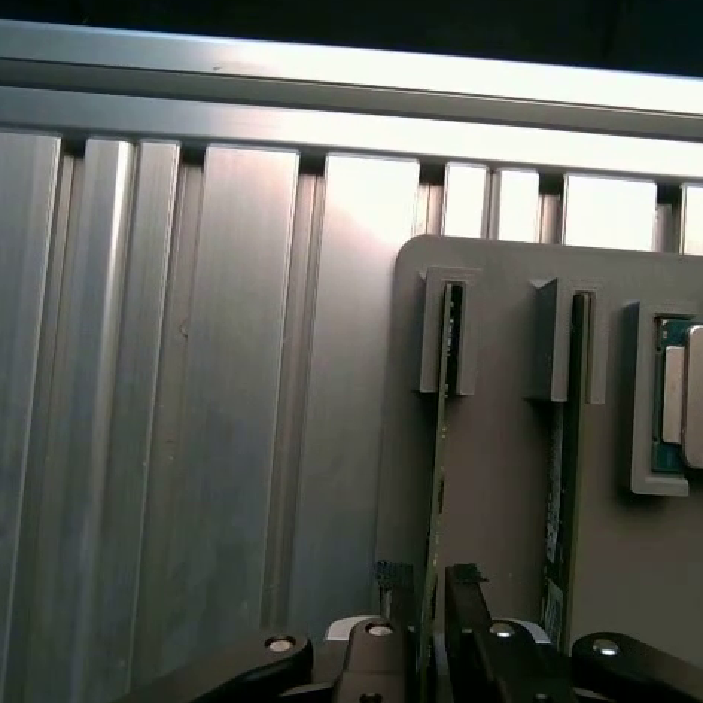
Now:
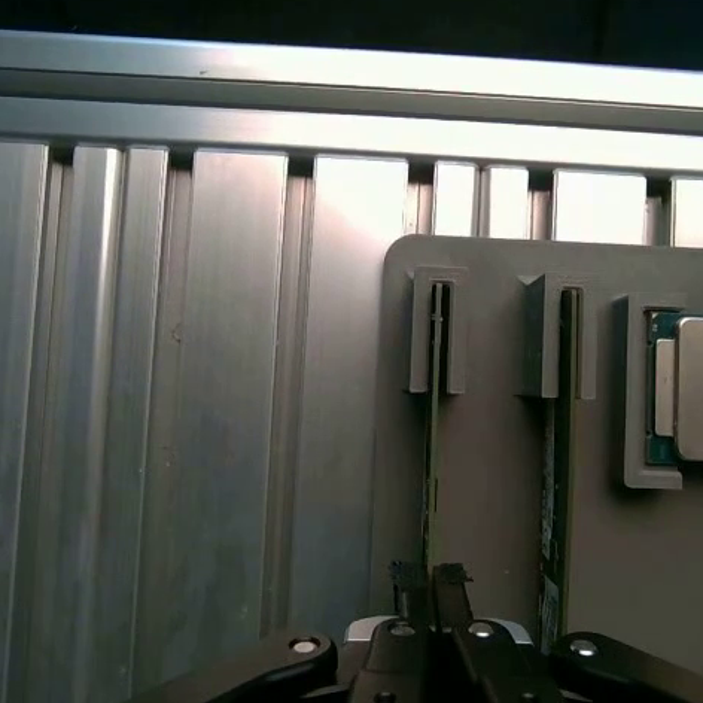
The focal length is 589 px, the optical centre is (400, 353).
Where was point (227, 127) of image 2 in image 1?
[239, 123]
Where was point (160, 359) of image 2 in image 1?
[166, 354]
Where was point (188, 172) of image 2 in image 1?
[199, 167]
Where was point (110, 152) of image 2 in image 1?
[123, 146]
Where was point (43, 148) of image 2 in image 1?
[56, 140]
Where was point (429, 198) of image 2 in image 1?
[439, 199]
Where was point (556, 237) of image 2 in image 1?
[566, 241]
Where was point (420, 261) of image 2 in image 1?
[433, 261]
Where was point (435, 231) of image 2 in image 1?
[445, 232]
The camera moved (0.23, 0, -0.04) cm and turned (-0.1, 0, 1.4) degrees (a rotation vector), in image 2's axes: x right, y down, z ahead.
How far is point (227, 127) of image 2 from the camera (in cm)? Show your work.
Same point in image 1: (239, 123)
Lens distortion: small
Without the rotation = (239, 123) rotated by (0.1, 0, -1.4) degrees = (233, 126)
Disparity in x = 233 - 227 = 6 px, too small to triangulate
Depth by eye ~ 19.3 cm
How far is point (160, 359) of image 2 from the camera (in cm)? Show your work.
Same point in image 1: (166, 354)
Lens distortion: small
Without the rotation = (166, 354) rotated by (0.1, 0, -1.4) degrees = (166, 359)
Disparity in x = 166 - 160 = 6 px, too small to triangulate
Depth by eye ~ 19.0 cm
